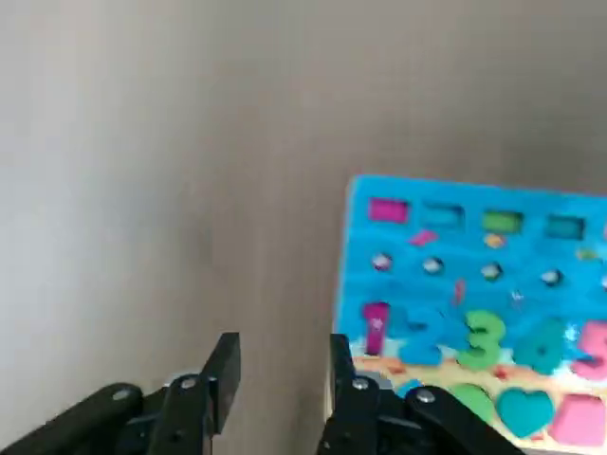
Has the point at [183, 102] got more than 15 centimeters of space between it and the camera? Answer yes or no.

Yes

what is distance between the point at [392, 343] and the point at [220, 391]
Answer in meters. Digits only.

0.154

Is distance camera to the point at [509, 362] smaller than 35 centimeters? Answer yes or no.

Yes

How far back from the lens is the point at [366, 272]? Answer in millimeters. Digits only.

235

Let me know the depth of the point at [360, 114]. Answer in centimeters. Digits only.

22.2

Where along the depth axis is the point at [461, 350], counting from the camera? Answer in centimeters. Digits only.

24.3

